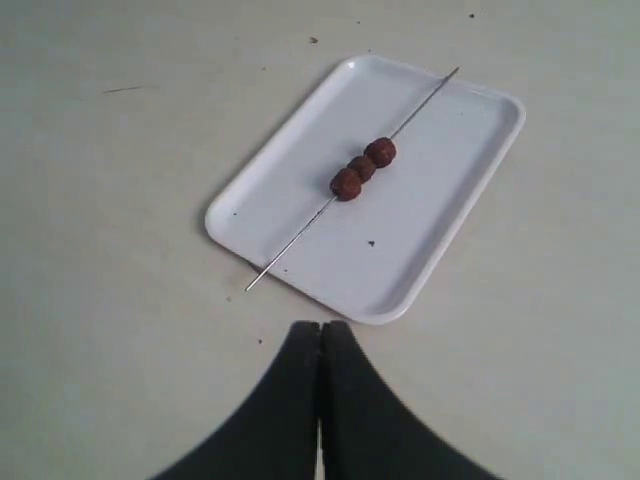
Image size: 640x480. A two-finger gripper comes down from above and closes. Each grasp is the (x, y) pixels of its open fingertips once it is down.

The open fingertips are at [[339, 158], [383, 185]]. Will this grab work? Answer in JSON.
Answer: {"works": true}

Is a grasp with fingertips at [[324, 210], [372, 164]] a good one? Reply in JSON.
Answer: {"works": false, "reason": "too_narrow"}

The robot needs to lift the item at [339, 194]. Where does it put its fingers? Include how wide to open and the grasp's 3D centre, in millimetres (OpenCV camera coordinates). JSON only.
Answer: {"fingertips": [[326, 167], [373, 208]], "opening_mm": 65, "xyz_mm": [28, -30, 438]}

